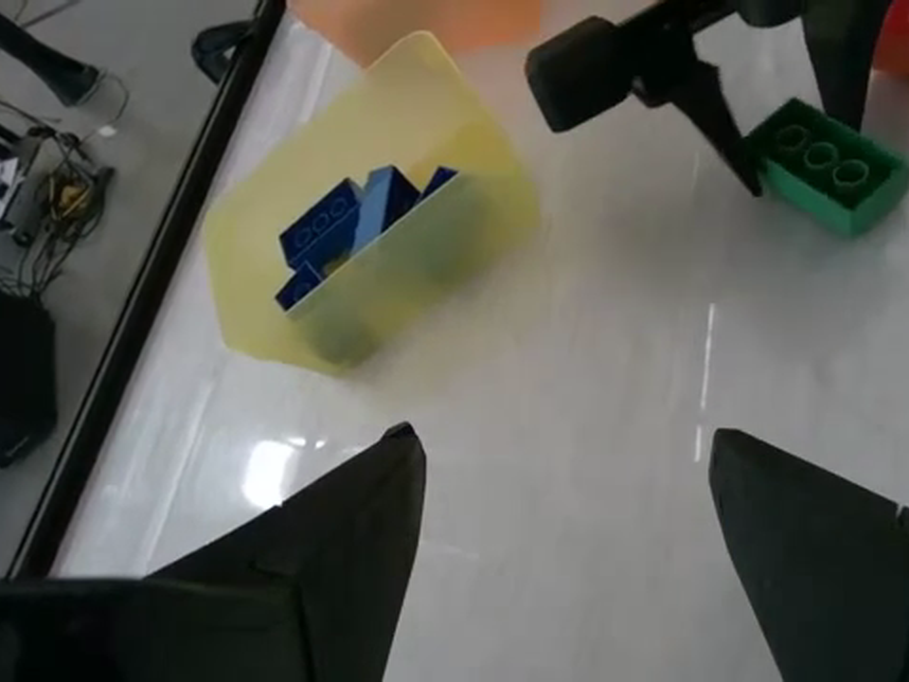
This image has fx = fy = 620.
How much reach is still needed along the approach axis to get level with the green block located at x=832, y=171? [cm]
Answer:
17 centimeters
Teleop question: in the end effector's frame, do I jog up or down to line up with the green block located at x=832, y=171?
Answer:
up
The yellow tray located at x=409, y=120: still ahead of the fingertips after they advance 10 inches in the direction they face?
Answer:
yes
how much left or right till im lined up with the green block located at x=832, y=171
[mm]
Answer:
right by 122 millimeters
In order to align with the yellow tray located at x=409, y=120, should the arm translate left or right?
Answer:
left
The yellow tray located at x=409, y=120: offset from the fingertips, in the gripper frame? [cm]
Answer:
left by 8 centimeters, up by 6 centimeters, forward by 32 centimeters
